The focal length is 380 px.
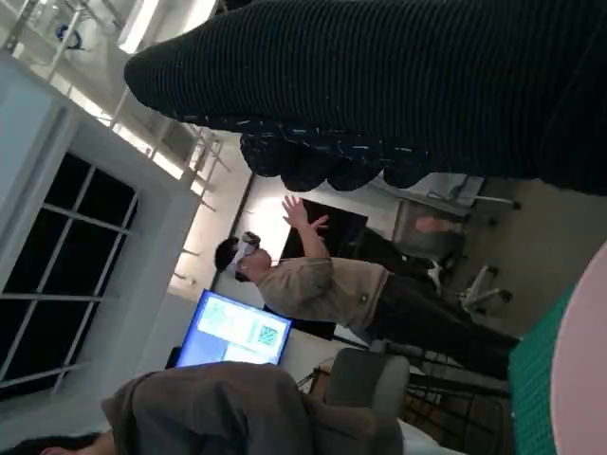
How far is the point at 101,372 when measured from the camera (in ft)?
10.34

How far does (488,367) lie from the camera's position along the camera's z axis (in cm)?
159.4

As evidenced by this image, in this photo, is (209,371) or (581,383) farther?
(209,371)

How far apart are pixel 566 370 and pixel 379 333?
1.41 m

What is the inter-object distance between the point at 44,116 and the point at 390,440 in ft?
6.82

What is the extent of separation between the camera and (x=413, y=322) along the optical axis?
1578mm

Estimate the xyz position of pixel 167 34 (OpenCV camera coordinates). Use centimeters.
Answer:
(-102.0, -144.7, 286.8)

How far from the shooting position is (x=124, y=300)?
3280 millimetres

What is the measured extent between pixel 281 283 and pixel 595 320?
4.435 ft

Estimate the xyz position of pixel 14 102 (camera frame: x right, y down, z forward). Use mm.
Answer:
(-1439, -616, 1902)

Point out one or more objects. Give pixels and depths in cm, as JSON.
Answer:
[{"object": "person", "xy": [322, 284], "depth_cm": 151.9}]

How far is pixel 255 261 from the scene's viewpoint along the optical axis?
1.68 meters

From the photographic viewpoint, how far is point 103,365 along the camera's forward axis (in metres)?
3.16

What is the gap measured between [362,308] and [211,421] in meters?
0.96

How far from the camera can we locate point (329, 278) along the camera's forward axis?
1532 millimetres

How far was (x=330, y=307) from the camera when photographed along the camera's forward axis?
158.0cm
